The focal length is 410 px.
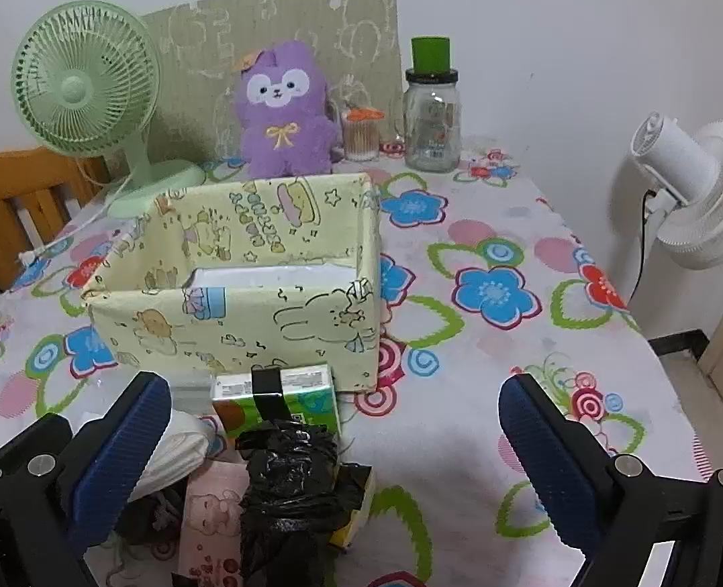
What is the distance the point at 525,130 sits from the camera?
66.1 centimetres

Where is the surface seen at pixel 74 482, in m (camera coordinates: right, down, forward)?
(-0.055, 0.039, 0.061)

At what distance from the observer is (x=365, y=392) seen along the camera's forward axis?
0.285m

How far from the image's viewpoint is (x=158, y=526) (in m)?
0.189

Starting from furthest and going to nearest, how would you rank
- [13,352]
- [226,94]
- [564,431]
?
[226,94] > [13,352] > [564,431]

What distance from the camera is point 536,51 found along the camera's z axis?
1.865ft

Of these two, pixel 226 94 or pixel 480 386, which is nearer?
pixel 480 386

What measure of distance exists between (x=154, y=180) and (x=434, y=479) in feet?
1.903

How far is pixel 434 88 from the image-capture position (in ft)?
1.606

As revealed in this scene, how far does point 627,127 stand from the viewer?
0.648 meters

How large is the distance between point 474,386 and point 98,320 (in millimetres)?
268

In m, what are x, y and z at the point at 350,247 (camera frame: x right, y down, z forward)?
(-0.010, -0.041, 0.376)

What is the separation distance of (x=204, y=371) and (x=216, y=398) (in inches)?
1.82

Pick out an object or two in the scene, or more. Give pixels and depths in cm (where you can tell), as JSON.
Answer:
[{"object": "black band", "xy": [280, 399]}, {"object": "yellow cartoon-print box", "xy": [244, 318], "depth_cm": 23.6}, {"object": "pink tissue pack", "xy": [213, 547], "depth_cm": 18.6}, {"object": "white fan", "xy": [700, 191]}]

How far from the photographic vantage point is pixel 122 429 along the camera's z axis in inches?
3.20

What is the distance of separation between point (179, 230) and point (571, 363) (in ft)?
1.191

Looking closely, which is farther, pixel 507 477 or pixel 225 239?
pixel 225 239

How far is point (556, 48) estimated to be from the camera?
22.15 inches
